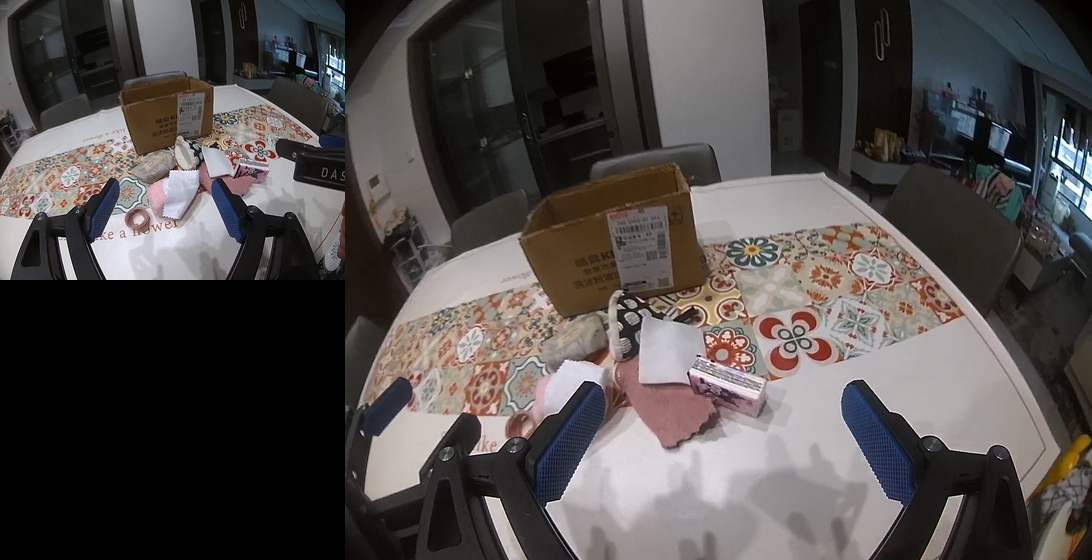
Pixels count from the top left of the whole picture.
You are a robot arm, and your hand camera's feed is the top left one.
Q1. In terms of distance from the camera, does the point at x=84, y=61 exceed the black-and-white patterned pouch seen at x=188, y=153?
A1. Yes

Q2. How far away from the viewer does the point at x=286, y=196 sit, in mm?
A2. Around 239 millimetres.

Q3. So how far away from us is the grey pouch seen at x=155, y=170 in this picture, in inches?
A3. It's 12.3 inches away.

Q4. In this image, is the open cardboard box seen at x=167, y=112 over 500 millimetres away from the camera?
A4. No

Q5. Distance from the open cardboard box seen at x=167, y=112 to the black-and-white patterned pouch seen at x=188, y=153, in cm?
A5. Straight line: 11.1 centimetres.

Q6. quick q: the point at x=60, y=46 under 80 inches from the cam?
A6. Yes

